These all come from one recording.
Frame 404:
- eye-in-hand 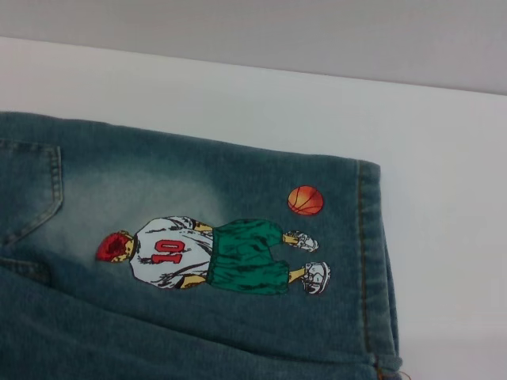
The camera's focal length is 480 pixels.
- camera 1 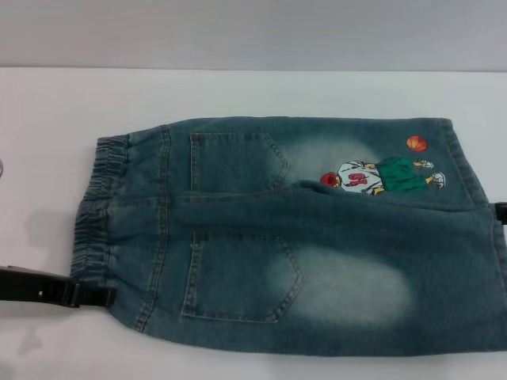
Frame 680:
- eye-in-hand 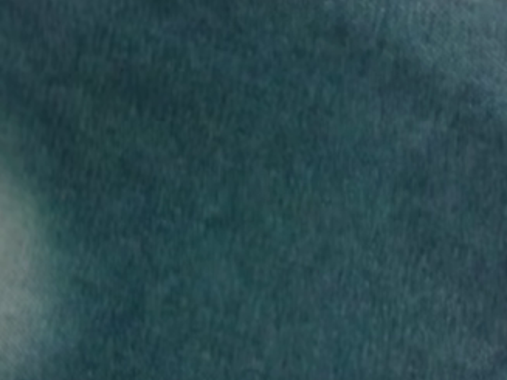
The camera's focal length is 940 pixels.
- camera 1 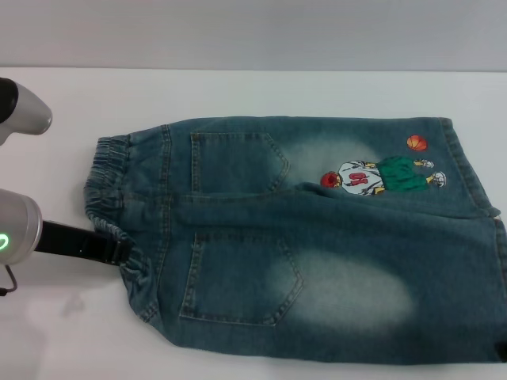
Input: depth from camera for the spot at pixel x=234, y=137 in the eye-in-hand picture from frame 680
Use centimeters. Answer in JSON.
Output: {"estimate_cm": 23.0}
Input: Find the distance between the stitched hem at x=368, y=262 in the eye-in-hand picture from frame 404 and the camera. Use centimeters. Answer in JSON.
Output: {"estimate_cm": 33.9}
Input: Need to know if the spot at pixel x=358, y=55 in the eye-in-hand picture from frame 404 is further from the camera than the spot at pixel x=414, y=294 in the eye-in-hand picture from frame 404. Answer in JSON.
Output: {"estimate": true}
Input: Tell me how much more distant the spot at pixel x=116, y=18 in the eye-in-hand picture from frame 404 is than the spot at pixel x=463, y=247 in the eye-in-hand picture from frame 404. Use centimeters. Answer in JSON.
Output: {"estimate_cm": 12.0}
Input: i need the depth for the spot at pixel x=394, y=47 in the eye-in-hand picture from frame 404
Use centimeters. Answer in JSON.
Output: {"estimate_cm": 43.1}
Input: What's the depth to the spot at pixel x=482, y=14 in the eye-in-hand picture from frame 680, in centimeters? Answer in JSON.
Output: {"estimate_cm": 24.0}
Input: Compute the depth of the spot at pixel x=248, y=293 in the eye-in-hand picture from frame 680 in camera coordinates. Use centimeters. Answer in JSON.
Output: {"estimate_cm": 21.8}
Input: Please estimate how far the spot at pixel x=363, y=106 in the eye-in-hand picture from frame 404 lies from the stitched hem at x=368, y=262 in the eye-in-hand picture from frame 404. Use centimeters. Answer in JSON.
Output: {"estimate_cm": 16.8}
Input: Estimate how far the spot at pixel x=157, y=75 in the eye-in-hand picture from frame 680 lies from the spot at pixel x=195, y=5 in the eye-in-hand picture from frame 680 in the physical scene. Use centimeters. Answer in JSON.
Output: {"estimate_cm": 2.0}
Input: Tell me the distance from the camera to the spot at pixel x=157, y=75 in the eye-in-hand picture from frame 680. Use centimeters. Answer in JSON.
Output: {"estimate_cm": 23.2}
